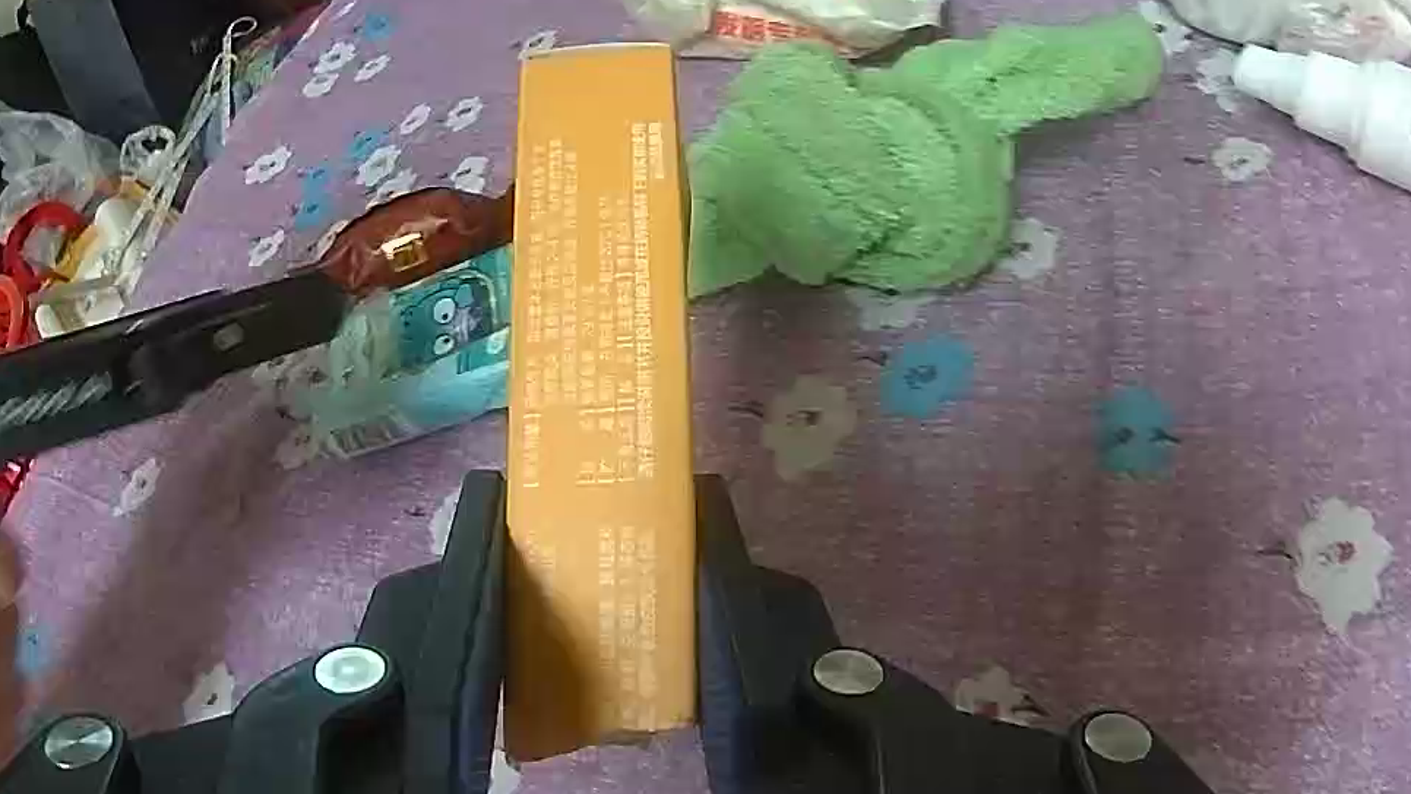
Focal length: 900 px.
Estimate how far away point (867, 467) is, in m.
0.193
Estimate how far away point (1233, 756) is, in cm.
11.3
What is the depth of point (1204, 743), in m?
0.118
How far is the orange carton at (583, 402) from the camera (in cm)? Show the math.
Actual size ≈ 2.3 cm
Edges: (511, 402), (689, 402)
Size in pixels = 689 − 511 = 178 px
Distance = focal length × actual size ÷ size in pixels = 900 × 2.3 ÷ 178 = 11.6 cm
